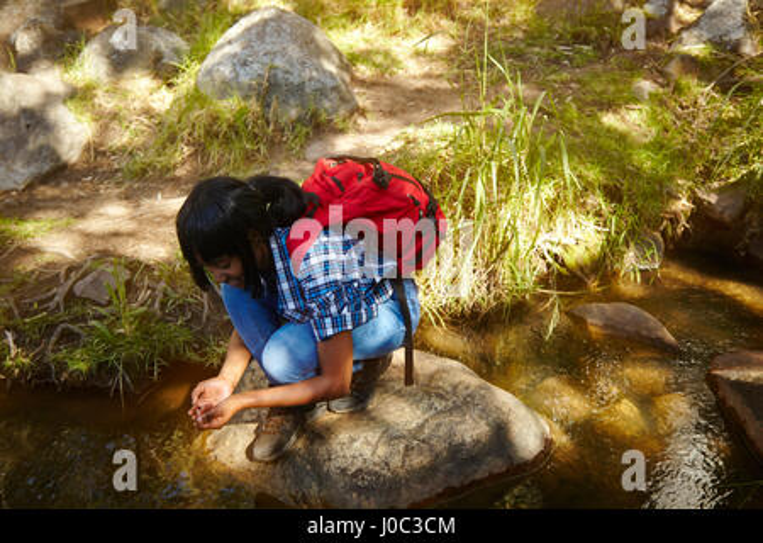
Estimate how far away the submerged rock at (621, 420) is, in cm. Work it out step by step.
Edge pixels: (595, 418), (645, 419)
True span: about 23.2 cm
Apparent span = sqrt((645 - 595)^2 + (419 - 418)^2) = 50 px
Focal length: about 570 px
Distance = focal length * true span / apparent span = 570 * 23.2 / 50 = 264.5 cm
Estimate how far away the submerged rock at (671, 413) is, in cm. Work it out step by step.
Edge pixels: (652, 412), (696, 412)
True span: about 20.5 cm
Apparent span = 696 - 652 = 44 px
Distance = focal length * true span / apparent span = 570 * 20.5 / 44 = 265.6 cm
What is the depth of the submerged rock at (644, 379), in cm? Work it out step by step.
Edge pixels: (622, 376), (673, 376)
True span: about 25.6 cm
Apparent span = 673 - 622 = 51 px
Distance = focal length * true span / apparent span = 570 * 25.6 / 51 = 286.1 cm
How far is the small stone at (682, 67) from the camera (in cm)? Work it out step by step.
Edge pixels: (663, 70), (698, 70)
True span: about 28.8 cm
Apparent span = 698 - 663 = 35 px
Distance = focal length * true span / apparent span = 570 * 28.8 / 35 = 469.0 cm
